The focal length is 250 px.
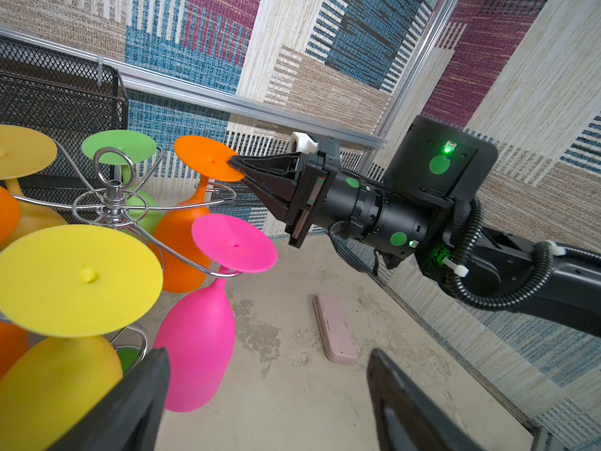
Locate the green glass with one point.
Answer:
(119, 147)

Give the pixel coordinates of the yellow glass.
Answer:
(76, 279)

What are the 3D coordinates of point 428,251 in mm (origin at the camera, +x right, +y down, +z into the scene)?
(120, 23, 260)

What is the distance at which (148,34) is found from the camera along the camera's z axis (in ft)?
1.237

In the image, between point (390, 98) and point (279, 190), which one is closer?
point (279, 190)

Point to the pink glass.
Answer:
(198, 343)

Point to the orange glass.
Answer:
(206, 158)

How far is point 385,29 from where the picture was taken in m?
0.663

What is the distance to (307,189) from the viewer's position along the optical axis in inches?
9.19

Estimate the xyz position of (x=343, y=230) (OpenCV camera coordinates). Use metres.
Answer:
(0.040, 0.005, 0.259)

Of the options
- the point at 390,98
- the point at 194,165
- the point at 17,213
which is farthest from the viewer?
the point at 390,98

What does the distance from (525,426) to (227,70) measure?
1.021 m

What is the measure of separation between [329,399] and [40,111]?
670mm

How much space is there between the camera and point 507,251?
0.241 meters

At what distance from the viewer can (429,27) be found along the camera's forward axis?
0.744 meters

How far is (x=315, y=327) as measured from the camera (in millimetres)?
629

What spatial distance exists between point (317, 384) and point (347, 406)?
6.6 cm

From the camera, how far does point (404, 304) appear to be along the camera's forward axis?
34.92 inches

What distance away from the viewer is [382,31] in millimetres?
661

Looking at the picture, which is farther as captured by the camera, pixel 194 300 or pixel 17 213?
pixel 194 300

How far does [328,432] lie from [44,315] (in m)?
0.492

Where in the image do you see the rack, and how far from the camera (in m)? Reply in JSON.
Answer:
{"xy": [113, 203], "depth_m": 0.189}
